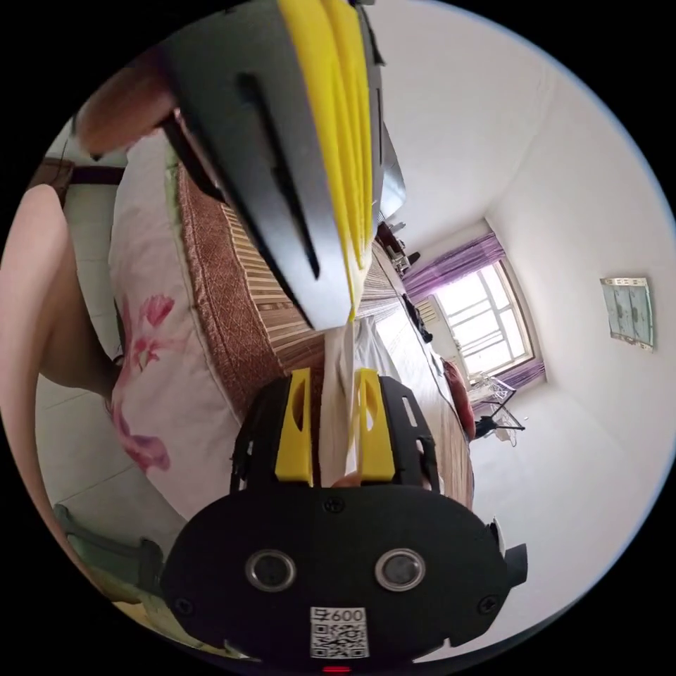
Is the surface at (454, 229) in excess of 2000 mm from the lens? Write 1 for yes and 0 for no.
1
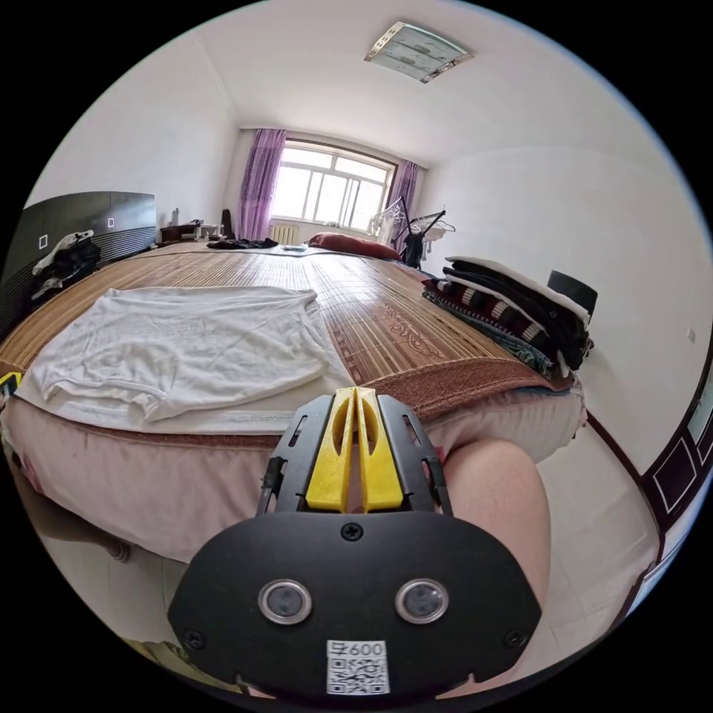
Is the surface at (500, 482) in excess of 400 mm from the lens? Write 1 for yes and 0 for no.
0
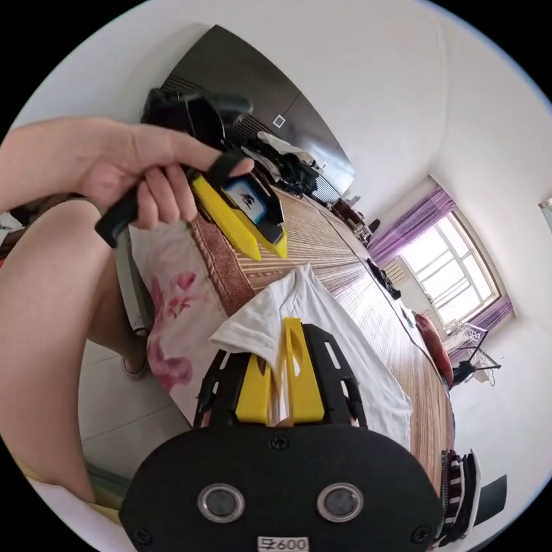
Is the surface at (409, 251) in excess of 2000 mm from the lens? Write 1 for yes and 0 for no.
1
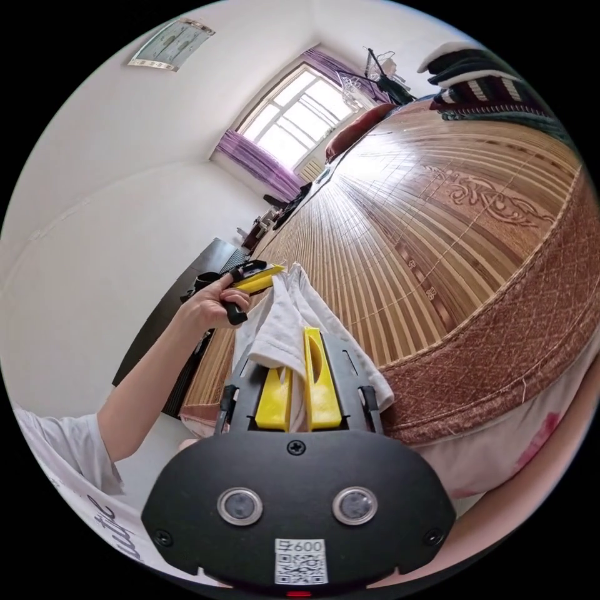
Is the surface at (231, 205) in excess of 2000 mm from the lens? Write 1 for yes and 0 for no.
1
